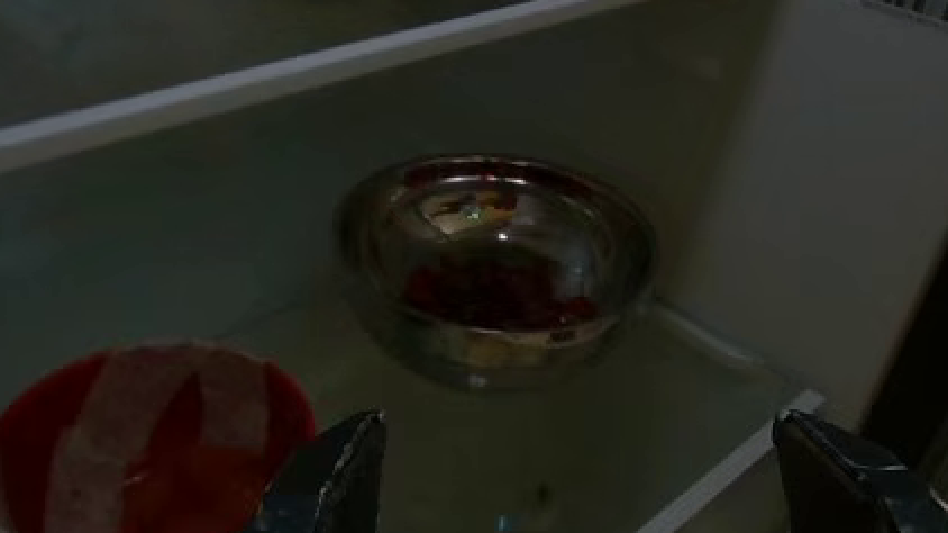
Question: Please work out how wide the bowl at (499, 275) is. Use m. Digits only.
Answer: 0.176

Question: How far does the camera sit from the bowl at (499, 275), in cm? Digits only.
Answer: 53.4

